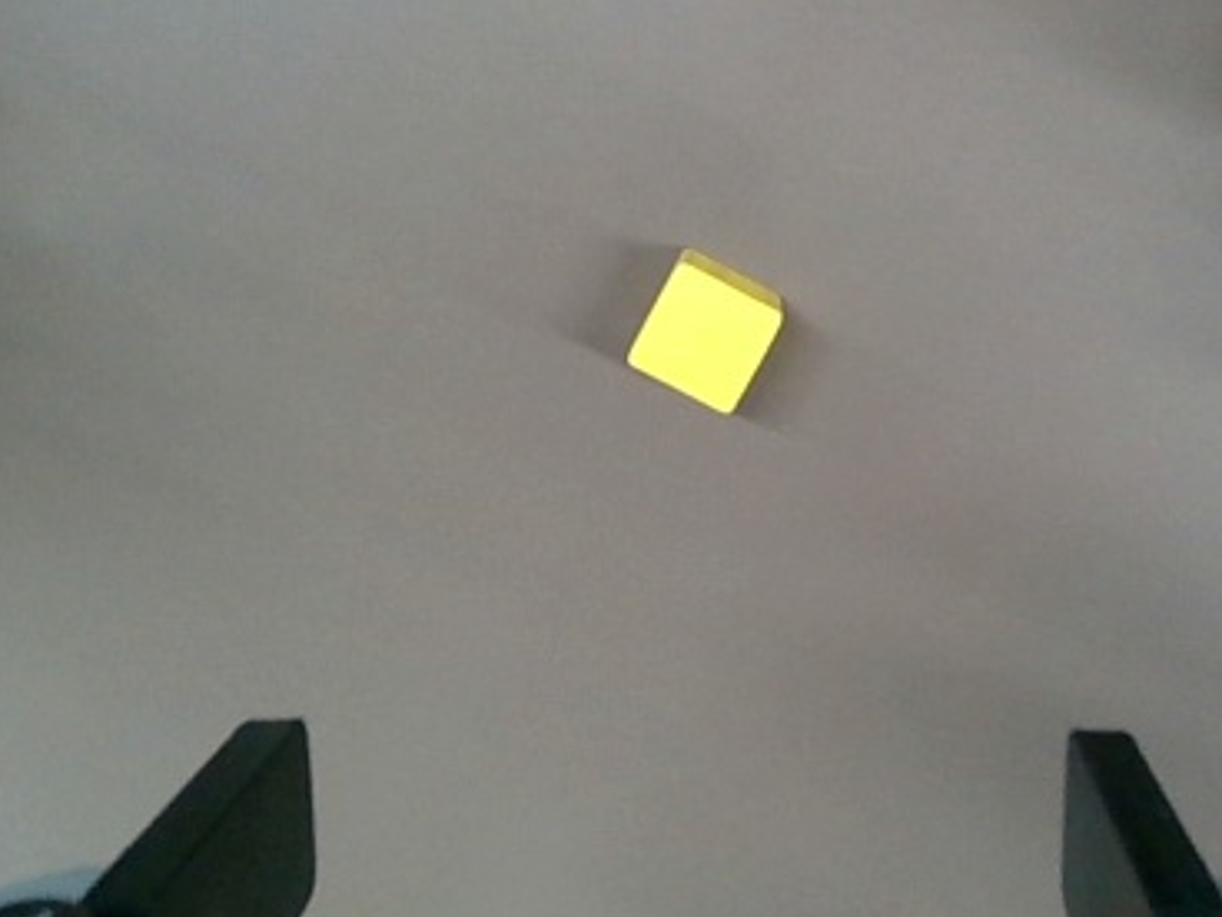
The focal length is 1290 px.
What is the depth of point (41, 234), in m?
0.57
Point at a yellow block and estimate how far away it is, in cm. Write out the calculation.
Location: (715, 320)
Endpoints: (679, 390), (737, 274)
Size in pixels = sqrt((737 - 679)**2 + (390 - 274)**2) = 130 px
Actual size ~ 5.4 cm
Distance from the camera = focal length * actual size / size in pixels = 1290 * 5.4 / 130 = 53.6 cm
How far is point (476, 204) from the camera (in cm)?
57.0
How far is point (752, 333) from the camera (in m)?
0.53
